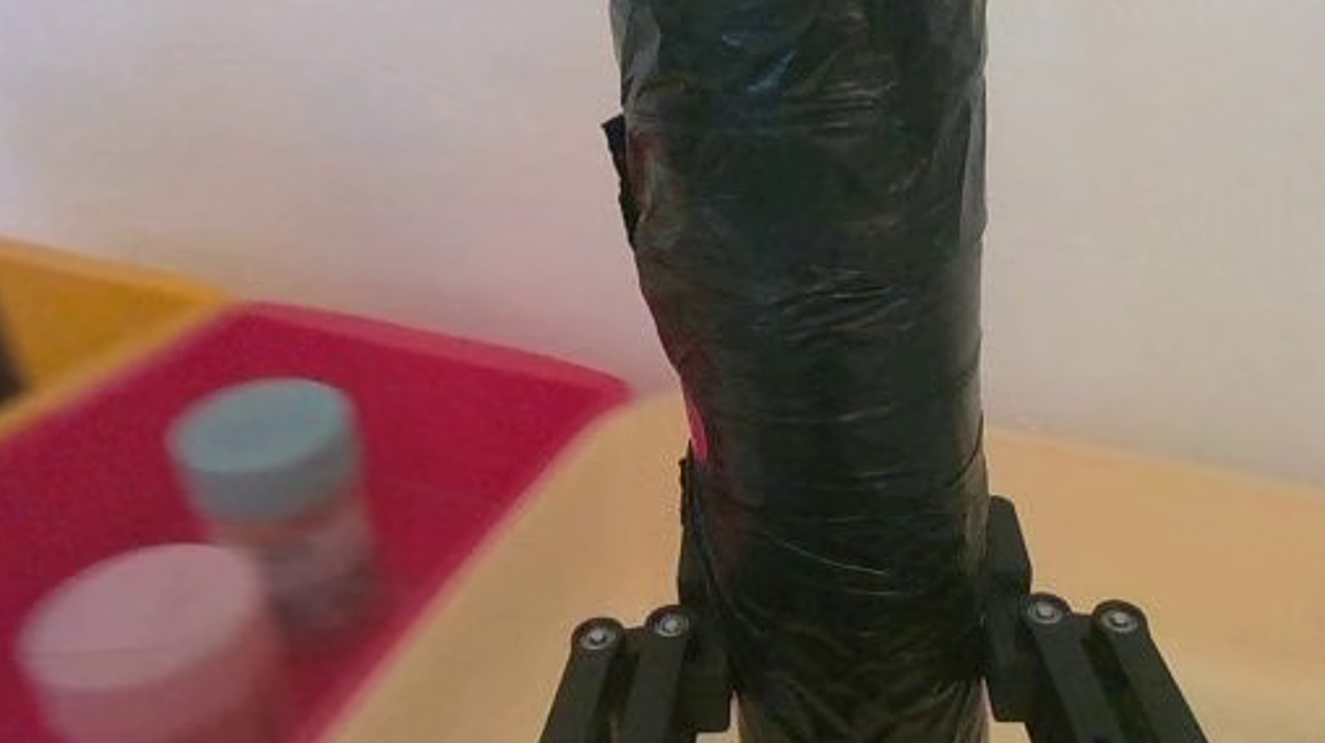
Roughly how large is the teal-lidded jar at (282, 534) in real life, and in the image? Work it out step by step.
Actual size ≈ 8.5 cm
Edges: (252, 381), (303, 637)
Size in pixels = √((303 − 252)² + (637 − 381)²) = 261 px
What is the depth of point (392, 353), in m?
0.384
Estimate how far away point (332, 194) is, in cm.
42.6
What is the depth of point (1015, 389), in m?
0.374
